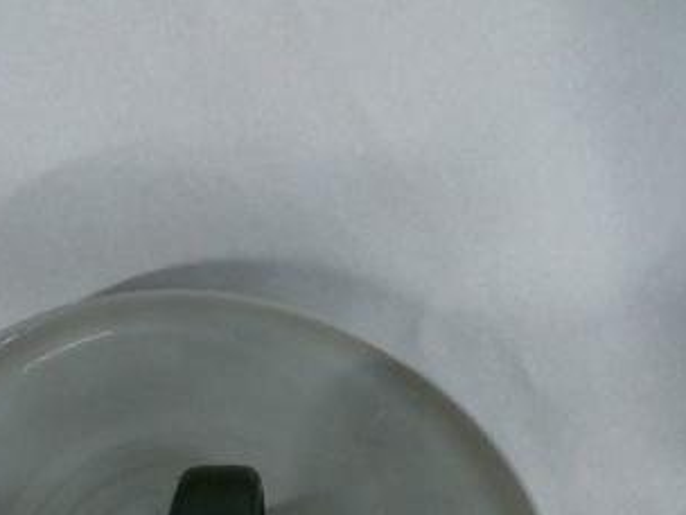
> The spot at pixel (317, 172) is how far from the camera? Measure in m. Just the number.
0.213
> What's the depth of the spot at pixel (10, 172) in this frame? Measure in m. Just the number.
0.213
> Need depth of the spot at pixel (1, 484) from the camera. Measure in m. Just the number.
0.218
